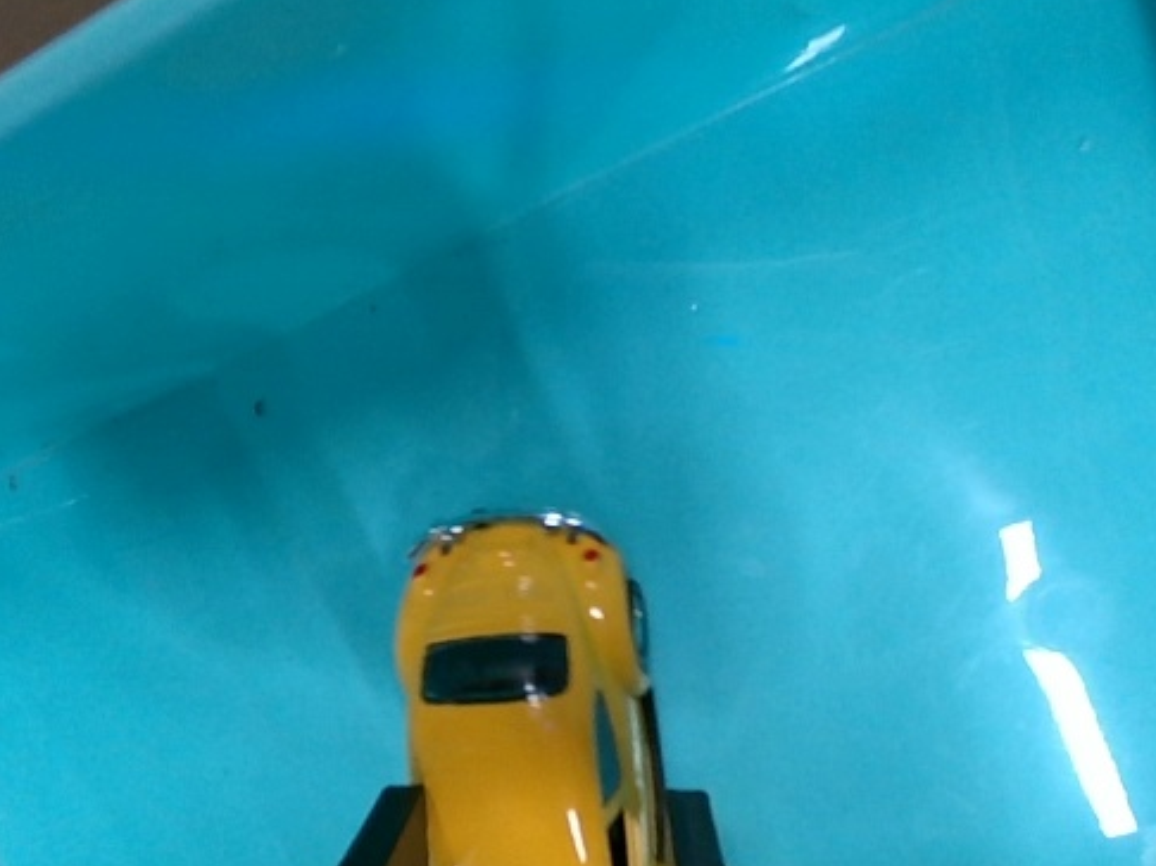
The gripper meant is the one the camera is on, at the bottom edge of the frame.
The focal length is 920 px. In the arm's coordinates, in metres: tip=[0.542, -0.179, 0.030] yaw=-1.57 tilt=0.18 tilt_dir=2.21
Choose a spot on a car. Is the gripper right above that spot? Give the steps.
Car: at (529, 767)
Going straight down, the gripper lands at: (549, 843)
Offset right in the picture ~ 0.000 m
Offset up in the picture ~ 0.022 m
Picture right, in the arm's axes = (cos(yaw), sin(yaw)) = (cos(-1.57), sin(-1.57)) = (0.001, -1.000)
Picture up, in the arm's axes = (-sin(yaw), cos(yaw)) = (1.000, 0.001)
Move = offset right * picture right + offset up * picture up = 0.000 * (0.001, -1.000) + 0.022 * (1.000, 0.001) = (0.022, 0.000) m
Goal = tip + move = (0.542, -0.179) + (0.022, 0.000) = (0.564, -0.179) m
Length of the move = sqrt(0.022**2 + 0.000**2) = 0.022 m
Lined up (within 0.02 m)? 0.022 >= 0.02, so no
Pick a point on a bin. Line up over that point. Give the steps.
Bin: at (985, 291)
Going straight down, the gripper lands at: (549, 843)
Offset right in the picture ~ 0.076 m
Offset up in the picture ~ 0.095 m
Picture right, in the arm's axes = (cos(yaw), sin(yaw)) = (cos(-1.57), sin(-1.57)) = (0.001, -1.000)
Picture up, in the arm's axes = (-sin(yaw), cos(yaw)) = (1.000, 0.001)
Move = offset right * picture right + offset up * picture up = 0.076 * (0.001, -1.000) + 0.095 * (1.000, 0.001) = (0.095, -0.076) m
Goal = tip + move = (0.542, -0.179) + (0.095, -0.076) = (0.637, -0.255) m
Length of the move = sqrt(0.095**2 + (-0.076)**2) = 0.122 m
Lined up before the move (within 0.02 m)? 0.122 >= 0.02, so no
